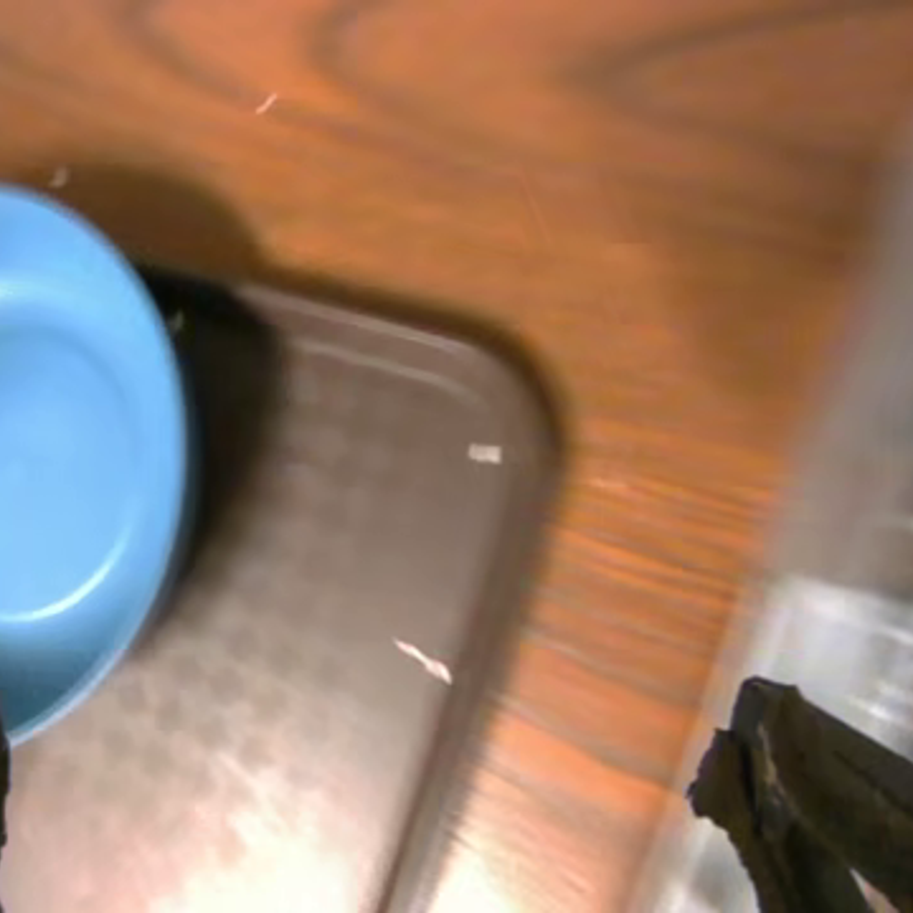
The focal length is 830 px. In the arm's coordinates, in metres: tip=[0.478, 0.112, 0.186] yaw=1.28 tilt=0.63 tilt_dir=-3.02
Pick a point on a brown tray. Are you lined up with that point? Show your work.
Brown tray: at (242, 784)
Where the gripper would land if lowered vertically: (511, 637)
Offset right in the picture ≈ -0.096 m
Offset up in the picture ≈ -0.055 m
Picture right, in the arm's axes = (cos(yaw), sin(yaw)) = (cos(1.28), sin(1.28)) = (0.287, 0.958)
Picture up, in the arm's axes = (-sin(yaw), cos(yaw)) = (-0.958, 0.287)
Move = offset right · picture right + offset up · picture up = -0.096 · (0.287, 0.958) + (-0.055) · (-0.958, 0.287) = (0.025, -0.108) m
New position = tip + move = (0.478, 0.112) + (0.025, -0.108) = (0.503, 0.004) m
Distance to move = √(0.025² + (-0.108)²) = 0.111 m
Lined up (within 0.02 m)? 0.111 ≥ 0.02, so no
